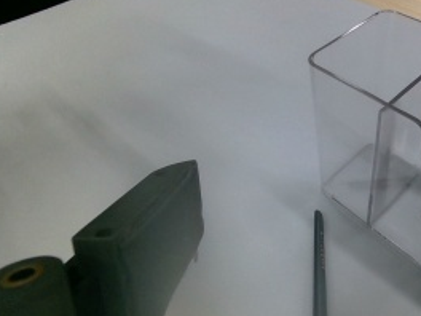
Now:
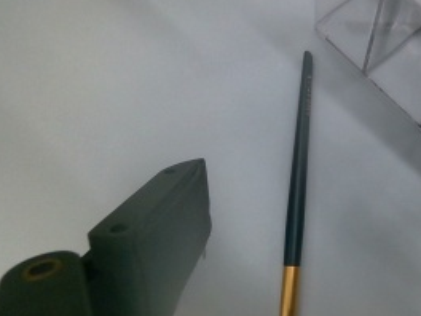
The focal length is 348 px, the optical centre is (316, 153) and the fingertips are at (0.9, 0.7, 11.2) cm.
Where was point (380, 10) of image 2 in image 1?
[375, 169]
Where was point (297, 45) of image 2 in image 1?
[308, 206]
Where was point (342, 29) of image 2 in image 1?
[345, 188]
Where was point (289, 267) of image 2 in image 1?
out of view
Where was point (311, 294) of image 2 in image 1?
out of view
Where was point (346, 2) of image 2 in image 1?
[346, 165]
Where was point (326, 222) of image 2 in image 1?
out of view
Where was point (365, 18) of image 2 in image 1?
[364, 177]
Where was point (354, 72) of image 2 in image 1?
[360, 225]
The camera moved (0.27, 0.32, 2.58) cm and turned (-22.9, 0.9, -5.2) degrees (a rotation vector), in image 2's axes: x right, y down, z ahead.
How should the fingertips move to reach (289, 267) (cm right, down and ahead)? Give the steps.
Match in image 1: out of view, so can't triangulate
Depth ≈ 14.9 cm
Right of the camera = (x - centre x) × depth / focal length = (289 - 316) × 14.9 / 348 = -1.2 cm
Down from the camera = (y - centre y) × depth / focal length = (267 - 153) × 14.9 / 348 = 4.9 cm
From the fingertips = (right, down, depth) - fingertips = (-1.2, 4.9, 14.9) - (0.9, 0.7, 11.2) = (-2.1, 4.2, 3.7) cm
Would closing now pinch that exact spot? no
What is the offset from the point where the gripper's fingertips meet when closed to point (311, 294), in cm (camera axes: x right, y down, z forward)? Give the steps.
Match in image 1: out of view, so can't triangulate
Depth ≈ 15.1 cm
Right of the camera = (x - centre x) × depth / focal length = (311 - 316) × 15.1 / 348 = -0.2 cm
Down from the camera = (y - centre y) × depth / focal length = (294 - 153) × 15.1 / 348 = 6.1 cm
From the fingertips = (right, down, depth) - fingertips = (-0.2, 6.1, 15.1) - (0.9, 0.7, 11.2) = (-1.1, 5.4, 3.9) cm
Would closing now pinch that exact spot? no
